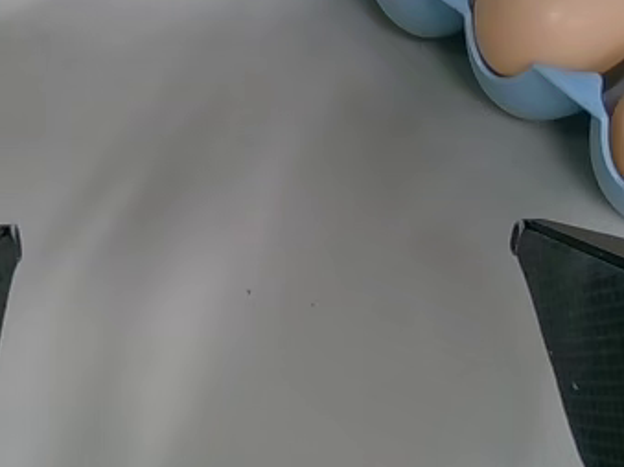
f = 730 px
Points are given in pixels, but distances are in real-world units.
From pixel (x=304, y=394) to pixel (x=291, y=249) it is 1.5 inches.
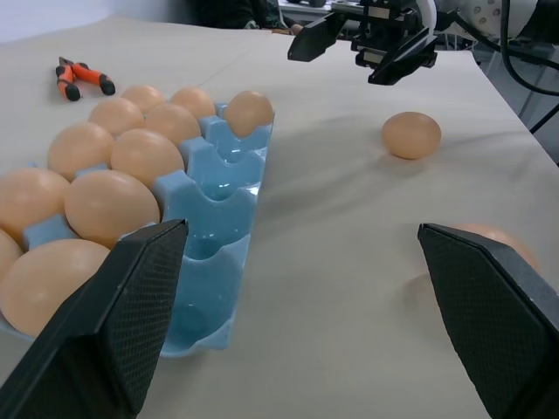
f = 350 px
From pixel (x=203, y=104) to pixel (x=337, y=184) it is 5.0 inches.
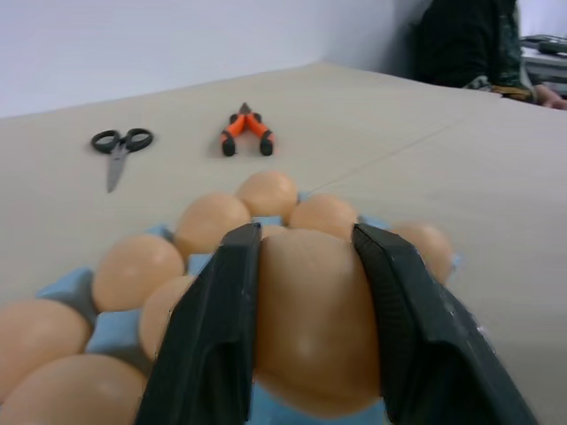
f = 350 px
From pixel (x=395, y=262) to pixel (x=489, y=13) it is 41.0 inches.
